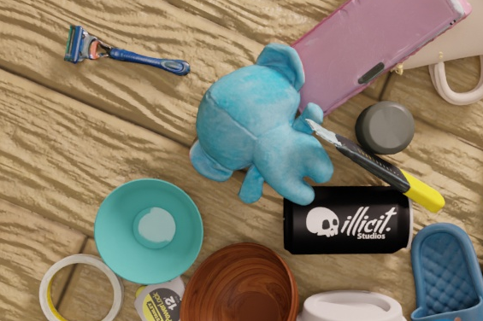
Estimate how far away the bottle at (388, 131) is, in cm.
89.7
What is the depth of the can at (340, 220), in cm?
91.7
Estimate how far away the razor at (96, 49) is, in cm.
90.6
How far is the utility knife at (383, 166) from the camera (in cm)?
86.7
